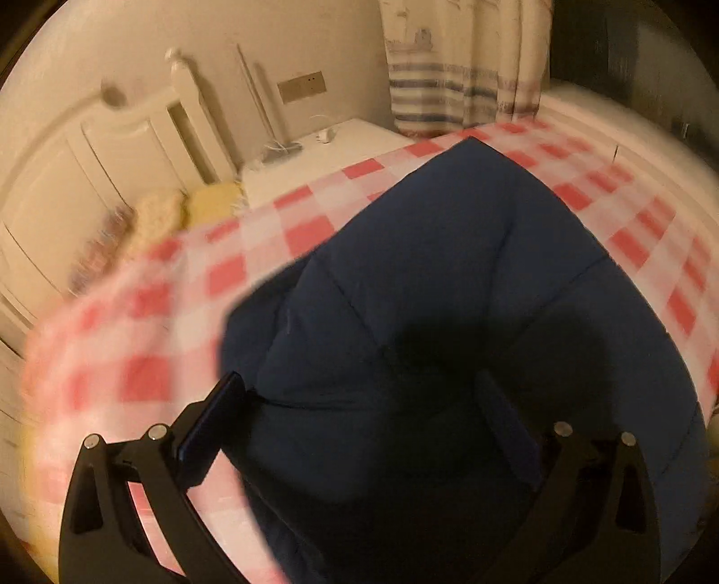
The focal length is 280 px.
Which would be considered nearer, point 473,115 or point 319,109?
point 473,115

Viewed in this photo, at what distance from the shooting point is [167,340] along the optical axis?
0.845 feet

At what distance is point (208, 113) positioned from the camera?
69.8 cm

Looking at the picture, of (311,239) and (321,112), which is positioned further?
(321,112)

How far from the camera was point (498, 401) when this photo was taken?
3.28 inches

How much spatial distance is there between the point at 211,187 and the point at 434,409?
101.9 cm

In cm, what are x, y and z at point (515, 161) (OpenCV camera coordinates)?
(25.2, -21.7, 35.3)

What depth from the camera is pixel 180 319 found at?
0.916 feet

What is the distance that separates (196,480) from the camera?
0.060 m

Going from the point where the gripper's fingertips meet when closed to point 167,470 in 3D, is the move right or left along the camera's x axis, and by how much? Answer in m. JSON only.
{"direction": "left", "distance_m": 0.048}

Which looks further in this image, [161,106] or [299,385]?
[161,106]

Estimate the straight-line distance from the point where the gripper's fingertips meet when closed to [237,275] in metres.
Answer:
0.232

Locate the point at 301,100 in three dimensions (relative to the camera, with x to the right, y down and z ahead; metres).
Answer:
(-0.217, -0.747, 0.849)

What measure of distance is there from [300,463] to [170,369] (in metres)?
0.231

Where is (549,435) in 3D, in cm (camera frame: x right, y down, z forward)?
(5.7, 4.2, 6.1)

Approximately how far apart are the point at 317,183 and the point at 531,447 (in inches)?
16.19

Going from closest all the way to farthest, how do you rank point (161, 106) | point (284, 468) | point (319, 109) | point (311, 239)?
point (284, 468) < point (311, 239) < point (161, 106) < point (319, 109)

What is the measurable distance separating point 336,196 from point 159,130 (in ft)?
2.725

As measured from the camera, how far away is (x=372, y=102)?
0.959 metres

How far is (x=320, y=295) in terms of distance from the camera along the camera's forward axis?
0.418 feet

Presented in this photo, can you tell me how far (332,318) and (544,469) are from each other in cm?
10.0

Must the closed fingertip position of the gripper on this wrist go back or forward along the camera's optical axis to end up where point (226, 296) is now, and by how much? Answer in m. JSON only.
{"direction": "forward", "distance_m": 0.159}

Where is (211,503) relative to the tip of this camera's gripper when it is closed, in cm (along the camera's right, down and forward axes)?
(-12.0, 13.6, 2.6)

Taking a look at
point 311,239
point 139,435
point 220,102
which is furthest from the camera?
point 220,102

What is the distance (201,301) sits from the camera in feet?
0.960

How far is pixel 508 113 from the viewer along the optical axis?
1.536 feet

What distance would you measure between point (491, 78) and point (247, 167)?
86.4 cm
